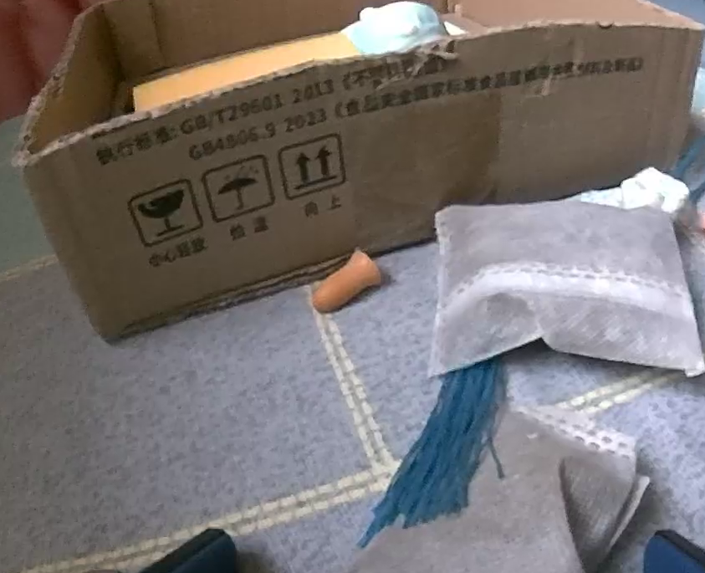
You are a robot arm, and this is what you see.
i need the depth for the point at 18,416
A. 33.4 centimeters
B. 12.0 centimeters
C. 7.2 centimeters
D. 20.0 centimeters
D. 20.0 centimeters
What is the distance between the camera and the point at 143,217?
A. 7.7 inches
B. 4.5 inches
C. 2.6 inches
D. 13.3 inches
A. 7.7 inches
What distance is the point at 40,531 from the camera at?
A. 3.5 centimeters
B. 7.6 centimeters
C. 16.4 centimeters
C. 16.4 centimeters
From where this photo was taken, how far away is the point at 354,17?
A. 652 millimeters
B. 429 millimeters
B. 429 millimeters
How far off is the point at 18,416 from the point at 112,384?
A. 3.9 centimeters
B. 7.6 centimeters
A. 3.9 centimeters
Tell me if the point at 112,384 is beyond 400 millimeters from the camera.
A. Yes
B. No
B. No
